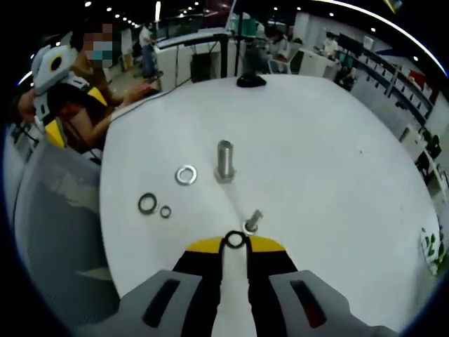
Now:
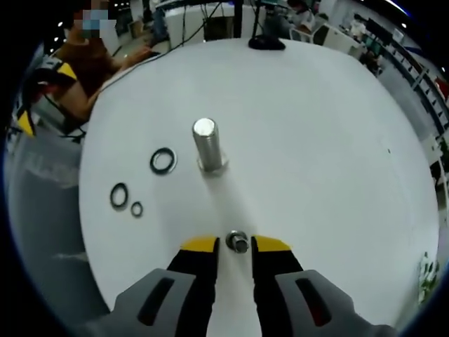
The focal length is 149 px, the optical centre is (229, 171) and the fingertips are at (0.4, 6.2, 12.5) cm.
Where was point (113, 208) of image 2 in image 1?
[141, 213]
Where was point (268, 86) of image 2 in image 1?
[258, 118]
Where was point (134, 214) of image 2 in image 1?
[163, 216]
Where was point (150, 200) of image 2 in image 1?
[177, 205]
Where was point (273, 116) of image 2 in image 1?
[264, 139]
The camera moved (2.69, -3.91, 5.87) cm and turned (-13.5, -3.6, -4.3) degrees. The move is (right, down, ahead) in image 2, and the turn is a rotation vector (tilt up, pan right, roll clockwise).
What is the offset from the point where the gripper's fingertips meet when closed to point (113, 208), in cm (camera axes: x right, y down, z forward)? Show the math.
Same point in image 1: (141, 213)
Lens distortion: too large to triangulate
Estimated depth ≈ 14.3 cm
Right of the camera ≈ -14.8 cm
Down from the camera ≈ 4.7 cm
Offset = (right, down, depth) − fingertips = (-14.8, 4.7, 14.3) − (0.4, 6.2, 12.5) = (-15.2, -1.5, 1.8) cm
Is that point where the fingertips would close? no
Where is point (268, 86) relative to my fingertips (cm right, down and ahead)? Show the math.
Same point in image 1: (258, 118)
Lens distortion: too large to triangulate
Estimated depth ≈ 21.9 cm
Right of the camera ≈ 6.6 cm
Down from the camera ≈ -14.5 cm
Offset = (right, down, depth) − fingertips = (6.6, -14.5, 21.9) − (0.4, 6.2, 12.5) = (6.2, -20.7, 9.4) cm
Is that point where the fingertips would close? no
